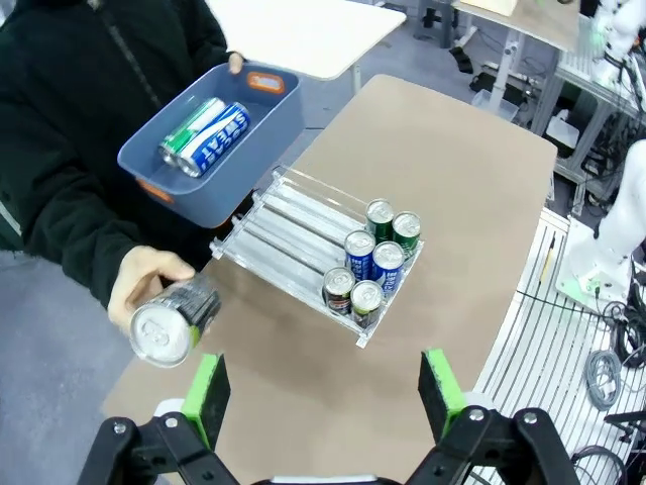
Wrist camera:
How long is the green can located at (407,224) please? Round it. Tell me briefly. About 3 inches.
How much is the width of the green can located at (407,224)? Round it. Tell me briefly. Best guess: 2 inches.
